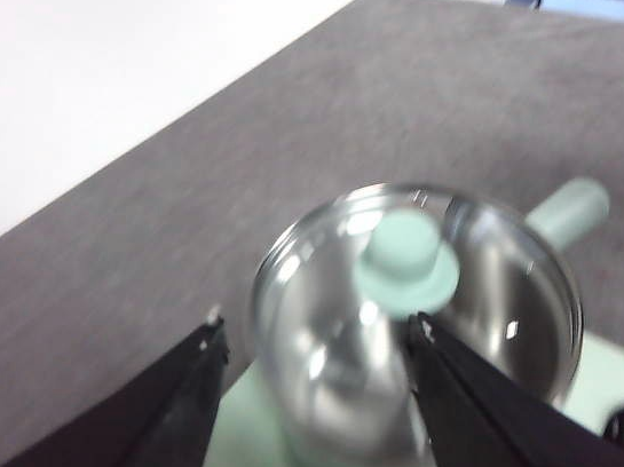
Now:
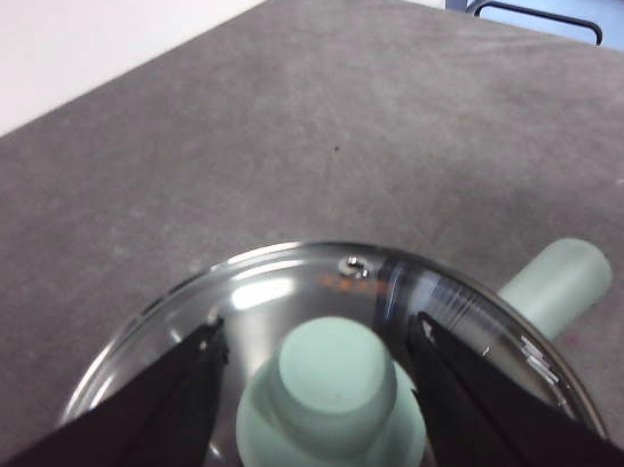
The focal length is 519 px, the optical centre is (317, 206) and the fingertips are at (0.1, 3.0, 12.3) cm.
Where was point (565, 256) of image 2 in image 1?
[573, 194]
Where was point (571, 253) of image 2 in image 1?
[578, 190]
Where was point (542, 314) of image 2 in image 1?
[552, 231]
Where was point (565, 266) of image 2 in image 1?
[572, 200]
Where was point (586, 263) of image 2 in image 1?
[589, 198]
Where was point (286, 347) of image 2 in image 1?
[378, 228]
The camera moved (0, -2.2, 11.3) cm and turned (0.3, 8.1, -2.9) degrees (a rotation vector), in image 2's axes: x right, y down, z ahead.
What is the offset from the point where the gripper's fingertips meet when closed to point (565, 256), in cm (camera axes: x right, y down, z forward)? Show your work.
Same point in image 1: (573, 194)
Lens distortion: small
With the camera's turn undone = (573, 194) rotated by (-0.3, -8.1, 2.9) degrees = (487, 208)
Shift in x = 487 - 565 = -78 px
Pixels from centre = 487 - 317 = 170 px
Depth = (focal length * move right - pixels from centre * move ahead) / shift = (519 * 0 - 170 * 11.3) / (-78) = (0 - 1921) / (-78) = -1921 / (-78) = 24.6 cm
Right of the camera: about 11.6 cm
Down from the camera: about 2.4 cm
From the fingertips = (right, down, depth) - fingertips = (11.6, 2.4, 24.6) - (0.1, 3.0, 12.3) = (11.5, -0.6, 12.3) cm
Between the fingers? no
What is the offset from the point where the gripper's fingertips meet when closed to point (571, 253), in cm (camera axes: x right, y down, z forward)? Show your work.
Same point in image 1: (578, 190)
Lens distortion: small
With the camera's turn undone = (578, 190) rotated by (-0.3, -8.1, 2.9) degrees = (492, 204)
Shift in x = 492 - 571 = -79 px
Pixels from centre = 492 - 317 = 175 px
Depth = (focal length * move right - pixels from centre * move ahead) / shift = (519 * 0 - 175 * 11.3) / (-79) = (0 - 1977.5) / (-79) = -1977.5 / (-79) = 25.0 cm
Right of the camera = (x - centre x) * depth / focal length = (571 - 317) * 25.0 / 519 = 12.2 cm
Down from the camera = (y - centre y) * depth / focal length = (253 - 206) * 25.0 / 519 = 2.3 cm
From the fingertips = (right, down, depth) - fingertips = (12.2, 2.3, 25.0) - (0.1, 3.0, 12.3) = (12.1, -0.7, 12.7) cm
Between the fingers? no
